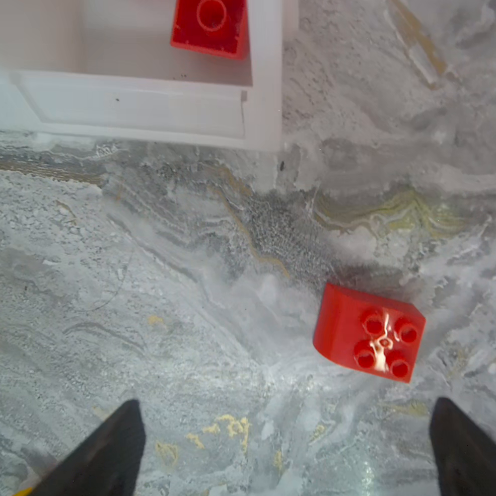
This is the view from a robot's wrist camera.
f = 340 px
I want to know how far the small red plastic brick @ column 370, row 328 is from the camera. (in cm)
~16 cm.

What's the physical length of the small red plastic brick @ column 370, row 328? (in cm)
~5 cm.

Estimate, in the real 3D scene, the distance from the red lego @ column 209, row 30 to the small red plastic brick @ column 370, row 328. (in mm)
~145 mm.

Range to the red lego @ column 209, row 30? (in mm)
~147 mm.

